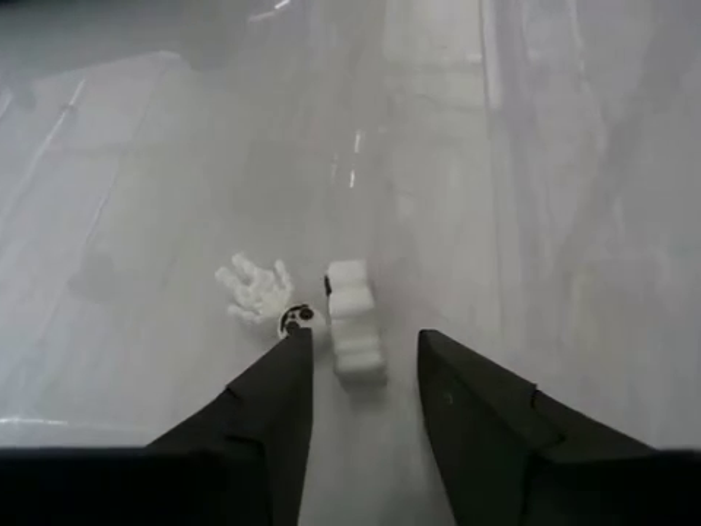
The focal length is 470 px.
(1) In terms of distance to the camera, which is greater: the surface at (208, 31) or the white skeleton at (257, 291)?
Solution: The surface at (208, 31)
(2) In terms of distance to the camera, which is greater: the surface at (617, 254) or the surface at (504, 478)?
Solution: The surface at (617, 254)
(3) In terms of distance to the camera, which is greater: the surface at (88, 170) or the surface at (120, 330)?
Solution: The surface at (88, 170)
